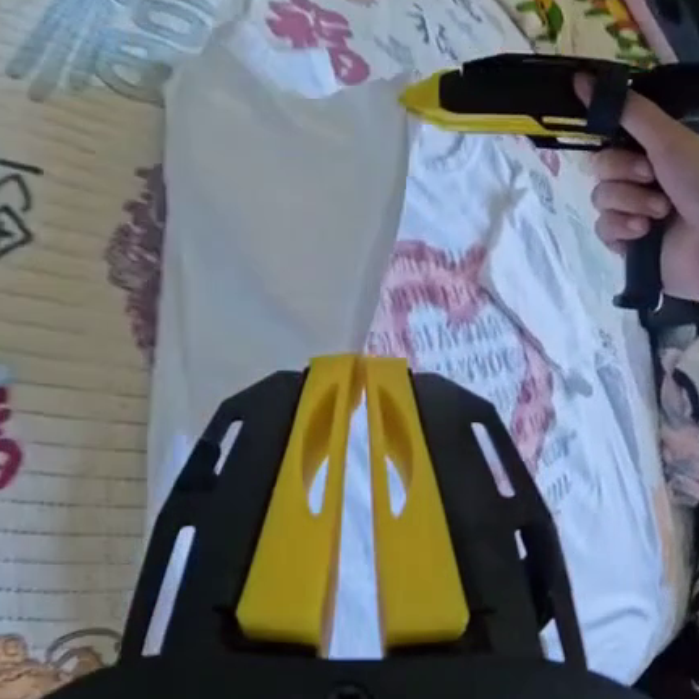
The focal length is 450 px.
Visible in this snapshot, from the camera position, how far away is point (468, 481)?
0.083m

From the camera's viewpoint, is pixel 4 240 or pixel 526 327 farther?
pixel 526 327

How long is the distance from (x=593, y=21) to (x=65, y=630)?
56.25 inches

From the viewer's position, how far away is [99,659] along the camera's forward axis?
0.156m

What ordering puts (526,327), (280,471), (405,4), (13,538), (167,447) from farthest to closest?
(405,4) > (526,327) > (167,447) > (13,538) > (280,471)

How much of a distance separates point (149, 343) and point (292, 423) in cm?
14.5

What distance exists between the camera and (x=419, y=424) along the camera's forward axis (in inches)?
3.78

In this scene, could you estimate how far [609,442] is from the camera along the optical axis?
477 mm

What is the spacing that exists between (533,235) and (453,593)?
468mm

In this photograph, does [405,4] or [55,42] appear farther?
[405,4]

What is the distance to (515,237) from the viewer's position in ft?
1.445

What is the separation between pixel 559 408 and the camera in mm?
414

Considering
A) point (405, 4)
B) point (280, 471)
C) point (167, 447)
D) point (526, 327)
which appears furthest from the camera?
point (405, 4)

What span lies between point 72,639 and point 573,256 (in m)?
0.643

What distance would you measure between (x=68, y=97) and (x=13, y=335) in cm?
14.8

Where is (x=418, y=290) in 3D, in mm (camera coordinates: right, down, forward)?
(52, -45, 341)

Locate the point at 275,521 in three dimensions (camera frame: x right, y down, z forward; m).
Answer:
(-0.013, 0.030, 0.076)

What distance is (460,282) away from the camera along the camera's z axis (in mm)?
373

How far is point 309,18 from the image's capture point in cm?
38.1

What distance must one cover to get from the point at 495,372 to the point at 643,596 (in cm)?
40.0

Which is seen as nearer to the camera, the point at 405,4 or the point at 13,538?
the point at 13,538

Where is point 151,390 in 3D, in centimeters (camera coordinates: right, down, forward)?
(-9.6, 2.0, 20.7)

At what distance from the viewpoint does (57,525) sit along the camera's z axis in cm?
16.5
